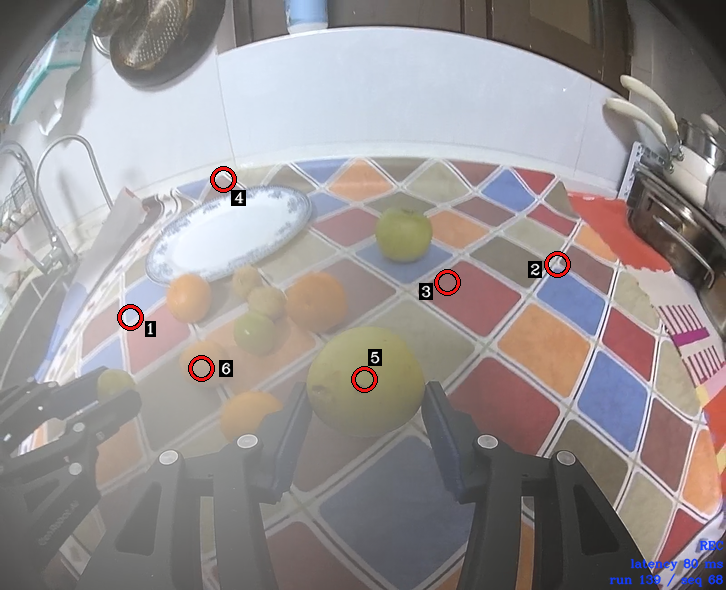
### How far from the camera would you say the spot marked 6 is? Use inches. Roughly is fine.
6

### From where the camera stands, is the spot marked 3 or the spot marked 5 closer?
spot marked 5

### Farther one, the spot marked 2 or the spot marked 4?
spot marked 4

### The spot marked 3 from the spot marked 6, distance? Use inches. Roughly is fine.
8

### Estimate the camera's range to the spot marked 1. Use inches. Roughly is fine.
8

